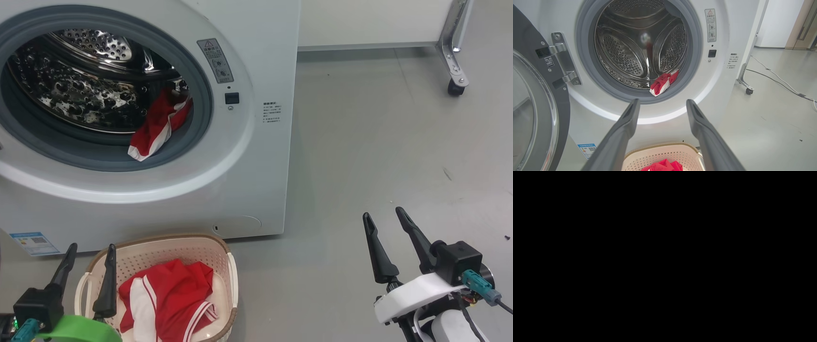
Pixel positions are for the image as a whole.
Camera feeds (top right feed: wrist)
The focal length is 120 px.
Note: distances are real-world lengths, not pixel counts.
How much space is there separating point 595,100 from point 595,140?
166 mm

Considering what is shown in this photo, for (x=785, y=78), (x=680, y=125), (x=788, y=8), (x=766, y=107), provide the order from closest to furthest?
(x=680, y=125) < (x=766, y=107) < (x=785, y=78) < (x=788, y=8)

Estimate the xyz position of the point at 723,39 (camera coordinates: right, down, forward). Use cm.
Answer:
(15.0, -11.5, 29.3)

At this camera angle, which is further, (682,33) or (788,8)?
(788,8)

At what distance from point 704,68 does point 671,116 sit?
0.631ft

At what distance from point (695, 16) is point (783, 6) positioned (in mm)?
2843

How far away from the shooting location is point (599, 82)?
1.029 ft

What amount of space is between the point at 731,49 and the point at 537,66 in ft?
1.390

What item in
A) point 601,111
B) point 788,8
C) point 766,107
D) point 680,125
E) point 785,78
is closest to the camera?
point 601,111

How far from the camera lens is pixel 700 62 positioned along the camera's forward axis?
0.326m

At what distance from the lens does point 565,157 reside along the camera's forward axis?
1.557 ft

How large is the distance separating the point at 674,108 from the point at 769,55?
7.718 ft

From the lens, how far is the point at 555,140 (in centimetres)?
17.5

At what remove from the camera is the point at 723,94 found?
371mm

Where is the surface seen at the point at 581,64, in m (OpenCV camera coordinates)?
(-0.209, -0.052, 0.283)

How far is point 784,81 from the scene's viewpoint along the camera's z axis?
3.680 feet

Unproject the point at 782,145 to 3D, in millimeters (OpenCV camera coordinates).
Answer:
(596, 305, 548)

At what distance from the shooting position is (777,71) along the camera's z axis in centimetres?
134.8

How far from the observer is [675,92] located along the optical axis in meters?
0.359

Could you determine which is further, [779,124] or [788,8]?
[788,8]

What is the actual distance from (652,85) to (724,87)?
224 mm

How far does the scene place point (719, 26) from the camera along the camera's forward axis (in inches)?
11.00

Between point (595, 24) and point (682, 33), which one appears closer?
point (595, 24)
